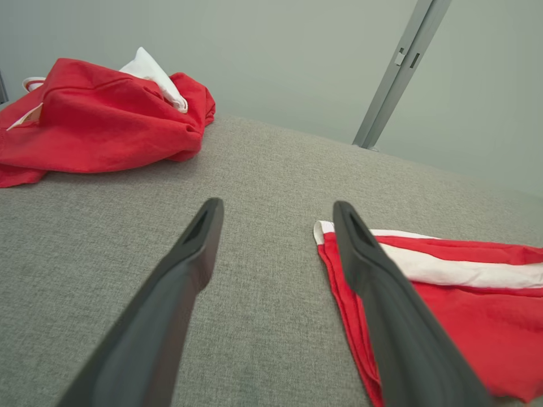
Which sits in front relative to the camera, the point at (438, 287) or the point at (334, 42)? point at (438, 287)
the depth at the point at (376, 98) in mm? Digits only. 663
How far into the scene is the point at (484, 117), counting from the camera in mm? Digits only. 666
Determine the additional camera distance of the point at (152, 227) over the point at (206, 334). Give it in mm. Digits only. 43
